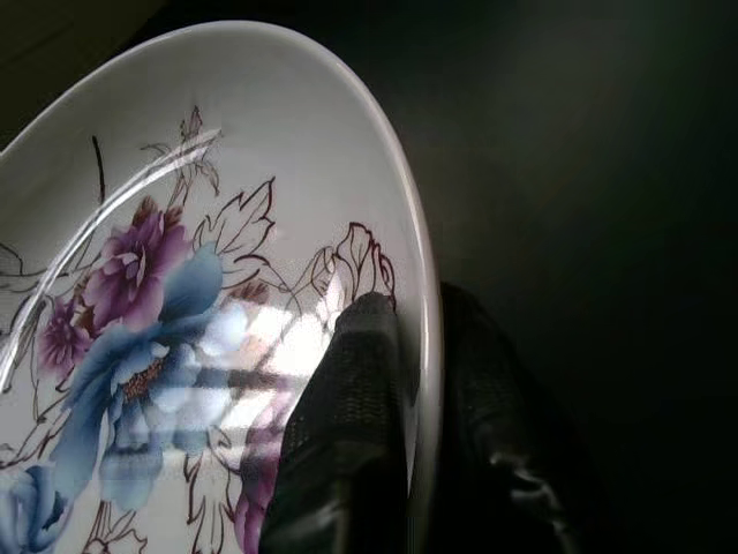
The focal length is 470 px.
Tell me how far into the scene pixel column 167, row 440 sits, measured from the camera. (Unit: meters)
roughly 0.123 meters

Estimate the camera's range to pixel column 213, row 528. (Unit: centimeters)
roughly 10.8 centimeters

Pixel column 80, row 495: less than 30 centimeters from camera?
yes

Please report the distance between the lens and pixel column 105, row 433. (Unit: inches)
roughly 5.3 inches

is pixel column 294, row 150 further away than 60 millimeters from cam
yes

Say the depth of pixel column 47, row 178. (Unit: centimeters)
roughly 17.3 centimeters

